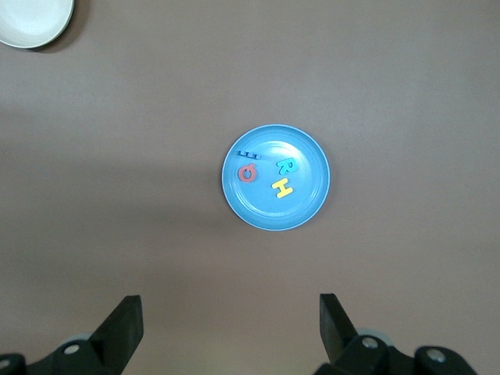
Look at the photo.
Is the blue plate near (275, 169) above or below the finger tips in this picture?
above

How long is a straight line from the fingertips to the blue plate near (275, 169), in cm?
roughly 42.0 centimetres

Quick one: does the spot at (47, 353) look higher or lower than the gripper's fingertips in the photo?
lower

